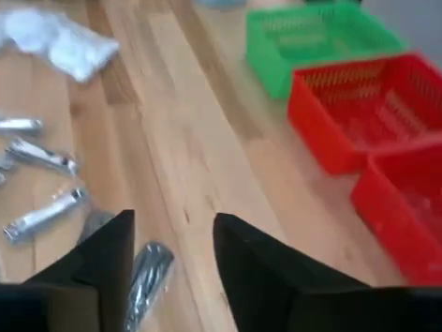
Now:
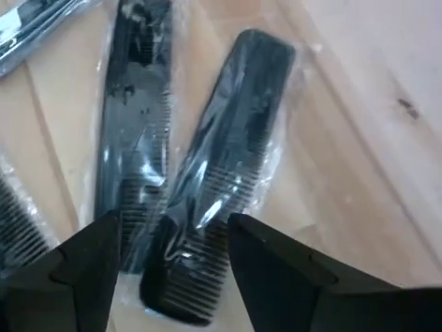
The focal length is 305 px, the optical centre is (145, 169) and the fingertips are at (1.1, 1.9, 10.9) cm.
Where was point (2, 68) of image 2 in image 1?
[22, 239]
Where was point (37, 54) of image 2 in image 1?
[41, 234]
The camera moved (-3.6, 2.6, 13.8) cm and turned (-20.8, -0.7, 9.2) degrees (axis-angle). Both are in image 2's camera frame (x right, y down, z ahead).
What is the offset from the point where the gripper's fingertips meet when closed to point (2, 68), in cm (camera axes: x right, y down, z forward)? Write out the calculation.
Match in image 1: (22, 239)
Lens distortion: small
With the camera's turn undone = (22, 239) rotated by (20.8, 0.7, -9.2) degrees = (33, 145)
Shift in y = 145 - 68 = 77 px
Pixels from centre = 145 - 169 = -24 px
Depth = (focal length * move down - pixels from centre * move ahead) / shift = (305 * 2.6 - (-24) * 13.8) / 77 = (793 - (-331.2)) / 77 = 1124.2 / 77 = 14.6 cm
Right of the camera = (x - centre x) * depth / focal length = (2 - 145) * 14.6 / 305 = -6.8 cm
Down from the camera = (y - centre y) * depth / focal length = (68 - 169) * 14.6 / 305 = -4.8 cm
Offset = (right, down, depth) - fingertips = (-6.8, -4.8, 14.6) - (1.1, 1.9, 10.9) = (-7.9, -6.7, 3.7) cm
Between the fingers? no
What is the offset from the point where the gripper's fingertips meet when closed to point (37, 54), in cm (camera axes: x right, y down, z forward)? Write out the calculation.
Match in image 1: (41, 234)
Lens distortion: small
With the camera's turn undone = (41, 234) rotated by (20.8, 0.7, -9.2) degrees = (50, 138)
Shift in y = 138 - 54 = 84 px
Pixels from centre = 138 - 169 = -31 px
Depth = (focal length * move down - pixels from centre * move ahead) / shift = (305 * 2.6 - (-31) * 13.8) / 84 = (793 - (-427.8)) / 84 = 1220.8 / 84 = 14.5 cm
Right of the camera = (x - centre x) * depth / focal length = (37 - 145) * 14.5 / 305 = -5.1 cm
Down from the camera = (y - centre y) * depth / focal length = (54 - 169) * 14.5 / 305 = -5.5 cm
Offset = (right, down, depth) - fingertips = (-5.1, -5.5, 14.5) - (1.1, 1.9, 10.9) = (-6.2, -7.4, 3.6) cm
Between the fingers? no
